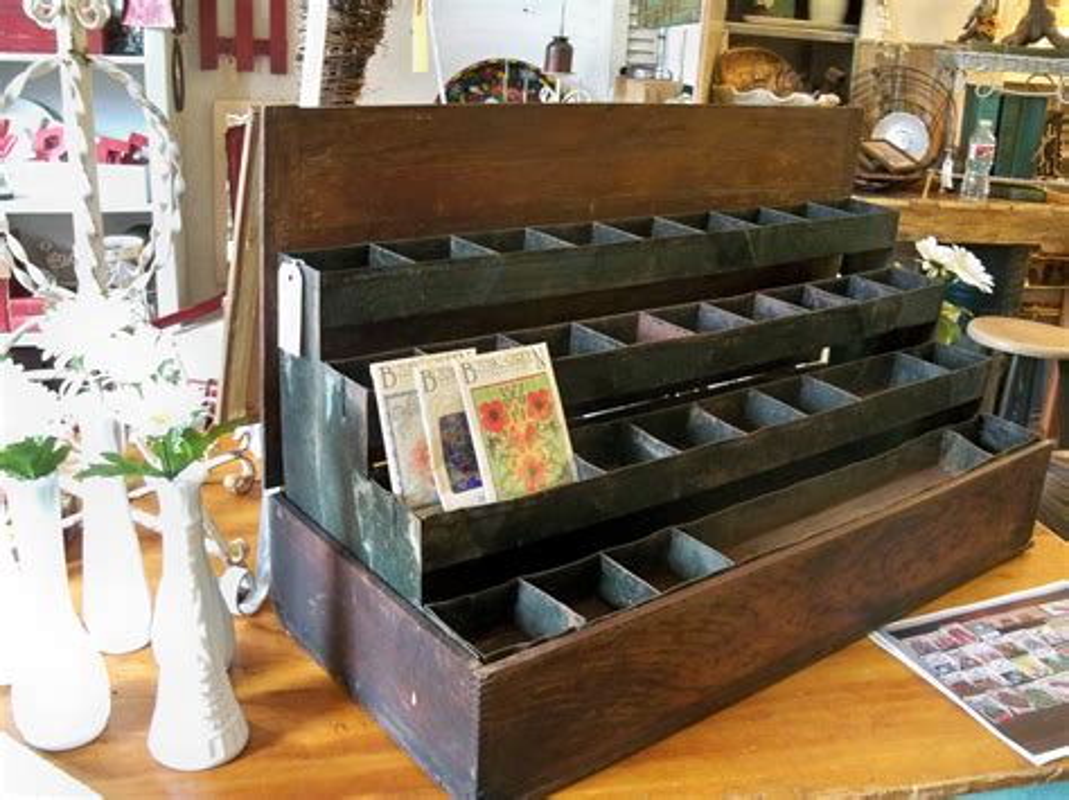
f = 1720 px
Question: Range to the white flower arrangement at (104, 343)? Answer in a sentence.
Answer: From the viewpoint of this photo, the white flower arrangement at (104, 343) is 1.34 metres away.

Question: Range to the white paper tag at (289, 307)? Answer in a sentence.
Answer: From the viewpoint of this photo, the white paper tag at (289, 307) is 1.47 metres away.

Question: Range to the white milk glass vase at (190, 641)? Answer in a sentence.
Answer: From the viewpoint of this photo, the white milk glass vase at (190, 641) is 1.34 metres away.

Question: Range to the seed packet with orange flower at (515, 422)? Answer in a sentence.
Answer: From the viewpoint of this photo, the seed packet with orange flower at (515, 422) is 1.43 metres away.

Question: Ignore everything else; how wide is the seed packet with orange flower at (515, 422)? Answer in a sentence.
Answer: The real-world width of the seed packet with orange flower at (515, 422) is close to 0.08 metres.

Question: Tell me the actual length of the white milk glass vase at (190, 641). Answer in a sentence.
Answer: Judging from the image, the white milk glass vase at (190, 641) is about 0.23 metres long.

